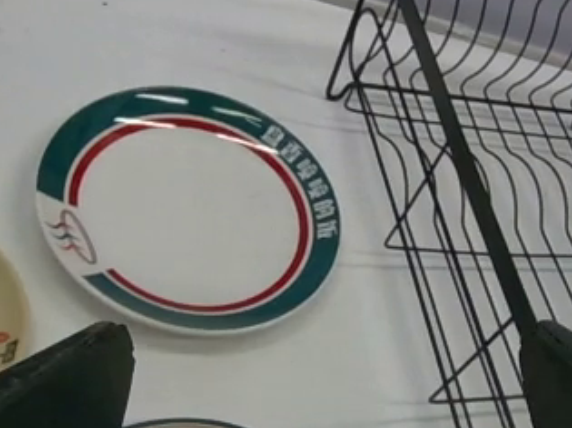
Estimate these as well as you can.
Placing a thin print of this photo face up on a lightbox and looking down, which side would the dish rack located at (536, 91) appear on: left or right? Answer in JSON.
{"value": "right"}

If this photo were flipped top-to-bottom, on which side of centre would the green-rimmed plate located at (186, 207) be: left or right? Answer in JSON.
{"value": "left"}

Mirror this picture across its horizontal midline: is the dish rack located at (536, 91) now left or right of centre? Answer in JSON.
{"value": "right"}

